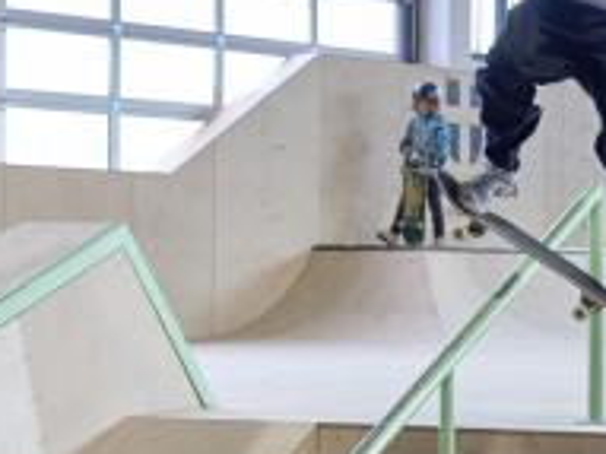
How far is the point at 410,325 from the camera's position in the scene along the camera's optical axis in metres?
15.3

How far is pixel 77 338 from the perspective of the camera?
7490 millimetres

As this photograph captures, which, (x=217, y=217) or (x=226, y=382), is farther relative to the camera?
(x=217, y=217)

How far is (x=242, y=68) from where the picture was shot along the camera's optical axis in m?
18.7

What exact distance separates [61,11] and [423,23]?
4651mm

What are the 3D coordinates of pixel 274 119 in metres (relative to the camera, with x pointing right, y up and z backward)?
(-0.25, 0.96, -17.36)

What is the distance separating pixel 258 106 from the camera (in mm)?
17207

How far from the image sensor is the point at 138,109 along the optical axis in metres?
17.8

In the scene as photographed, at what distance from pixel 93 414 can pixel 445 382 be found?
181 cm

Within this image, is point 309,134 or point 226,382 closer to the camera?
point 226,382

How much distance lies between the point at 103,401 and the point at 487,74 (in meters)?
1.94

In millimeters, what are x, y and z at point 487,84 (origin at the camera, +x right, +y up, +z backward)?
(686, 533, -7257)

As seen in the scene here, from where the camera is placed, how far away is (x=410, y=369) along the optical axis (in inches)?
438

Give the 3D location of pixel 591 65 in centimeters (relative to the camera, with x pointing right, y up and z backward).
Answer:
(107, 60, -719)

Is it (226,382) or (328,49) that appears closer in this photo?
(226,382)

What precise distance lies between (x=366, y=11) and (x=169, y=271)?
478 cm

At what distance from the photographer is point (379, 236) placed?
1796cm

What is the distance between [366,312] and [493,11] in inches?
250

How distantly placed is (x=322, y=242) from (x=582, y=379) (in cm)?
781

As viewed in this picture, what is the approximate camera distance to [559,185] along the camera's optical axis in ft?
65.8

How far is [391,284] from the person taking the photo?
52.7 ft
